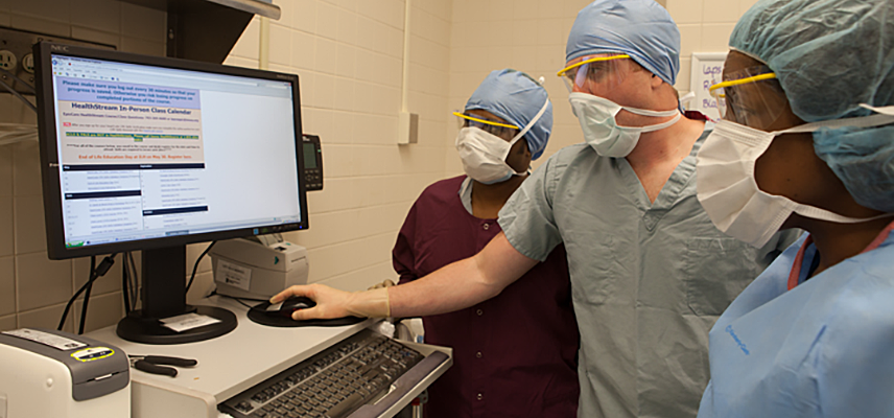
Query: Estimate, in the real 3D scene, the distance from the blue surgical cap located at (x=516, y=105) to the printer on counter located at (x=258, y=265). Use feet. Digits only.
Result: 2.2
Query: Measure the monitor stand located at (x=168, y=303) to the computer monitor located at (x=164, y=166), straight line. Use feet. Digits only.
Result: 0.9
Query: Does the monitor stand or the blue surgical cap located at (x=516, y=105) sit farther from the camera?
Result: blue surgical cap
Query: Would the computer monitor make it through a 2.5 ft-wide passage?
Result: Yes
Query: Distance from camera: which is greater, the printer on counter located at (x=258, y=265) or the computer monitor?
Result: printer on counter
